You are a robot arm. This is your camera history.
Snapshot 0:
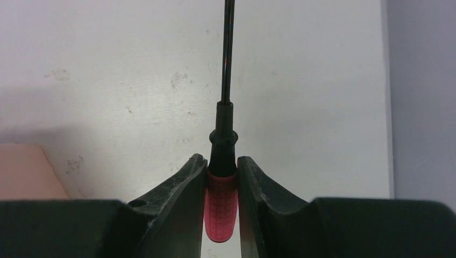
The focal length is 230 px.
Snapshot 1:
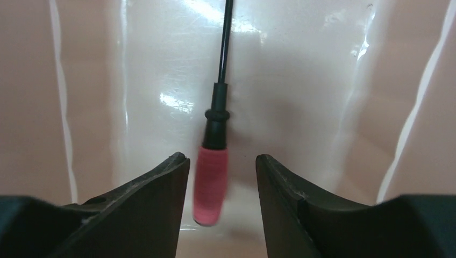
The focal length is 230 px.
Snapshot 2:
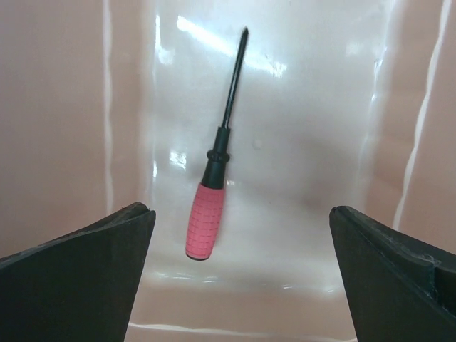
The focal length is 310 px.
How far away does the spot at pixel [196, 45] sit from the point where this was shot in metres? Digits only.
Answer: 0.201
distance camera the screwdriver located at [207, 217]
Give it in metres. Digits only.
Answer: 0.218
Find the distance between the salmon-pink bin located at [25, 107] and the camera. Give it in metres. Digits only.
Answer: 0.123
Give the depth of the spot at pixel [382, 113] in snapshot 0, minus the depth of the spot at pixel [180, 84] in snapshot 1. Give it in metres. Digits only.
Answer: 0.225
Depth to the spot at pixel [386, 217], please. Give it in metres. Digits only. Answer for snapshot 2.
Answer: 0.207
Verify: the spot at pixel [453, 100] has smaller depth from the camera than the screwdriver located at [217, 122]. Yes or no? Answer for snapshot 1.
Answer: yes
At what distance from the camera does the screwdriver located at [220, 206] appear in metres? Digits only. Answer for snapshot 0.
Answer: 0.142
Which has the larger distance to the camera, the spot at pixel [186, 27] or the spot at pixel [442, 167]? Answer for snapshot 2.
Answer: spot at pixel [186, 27]
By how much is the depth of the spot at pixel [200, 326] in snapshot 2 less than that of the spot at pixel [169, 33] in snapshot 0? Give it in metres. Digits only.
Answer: 0.136
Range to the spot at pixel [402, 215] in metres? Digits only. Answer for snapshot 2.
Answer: 0.194
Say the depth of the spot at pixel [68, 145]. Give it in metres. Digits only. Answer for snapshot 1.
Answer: 0.133
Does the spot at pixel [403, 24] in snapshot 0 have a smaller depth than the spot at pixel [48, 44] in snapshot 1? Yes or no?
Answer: no
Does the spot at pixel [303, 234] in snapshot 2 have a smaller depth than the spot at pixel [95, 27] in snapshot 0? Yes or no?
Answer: yes
